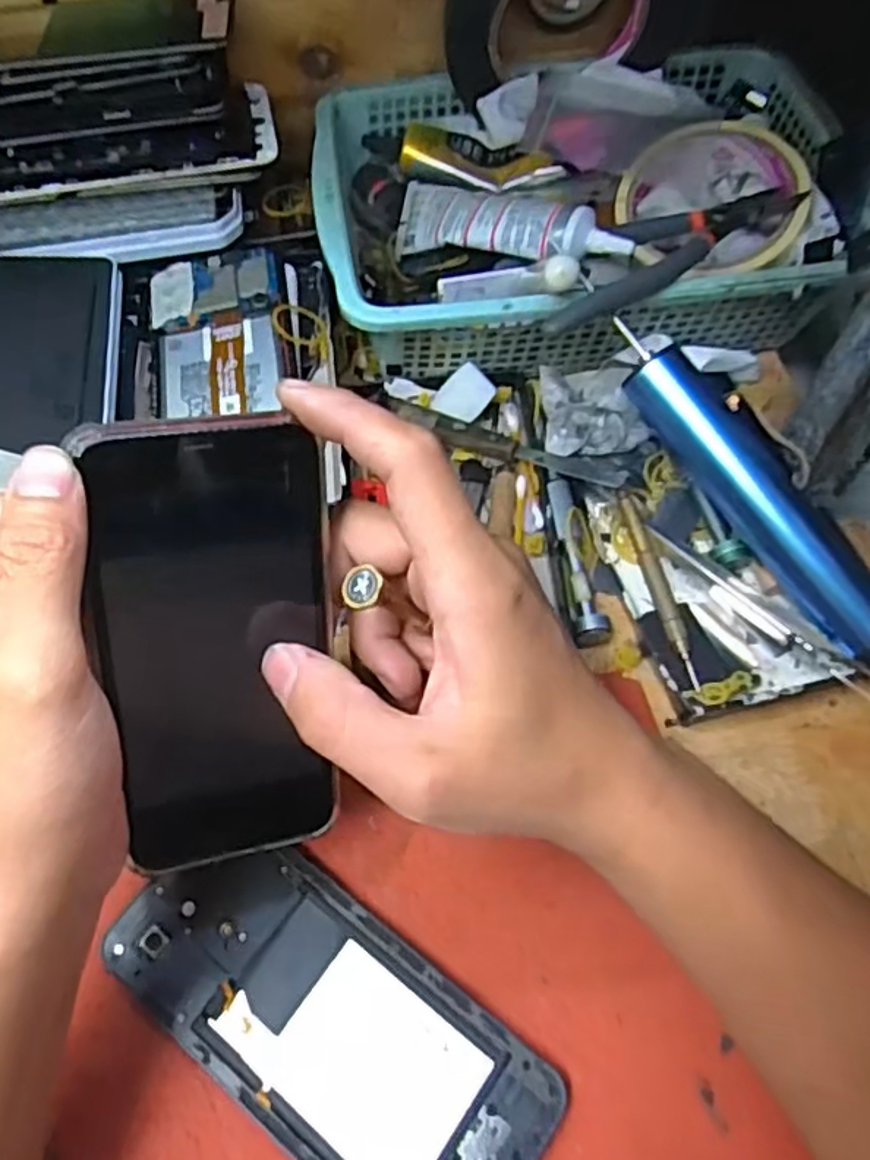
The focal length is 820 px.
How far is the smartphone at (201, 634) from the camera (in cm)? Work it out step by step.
Opposite edges: (185, 419), (231, 858)
True size parallel to the image plane ≈ 14.3 cm
Size in pixels = √((231 - 185)² + (858 - 419)²) = 441 px
Distance from the camera = focal length × true size / size in pixels = 820 × 14.3 / 441 = 26.6 cm
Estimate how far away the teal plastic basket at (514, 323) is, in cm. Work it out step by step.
Opposite edges: (310, 183), (838, 131)
True size parallel to the image plane ≈ 28.4 cm
Size in pixels = √((838 - 310)² + (183 - 131)²) = 531 px
Distance from the camera = focal length × true size / size in pixels = 820 × 28.4 / 531 = 43.9 cm
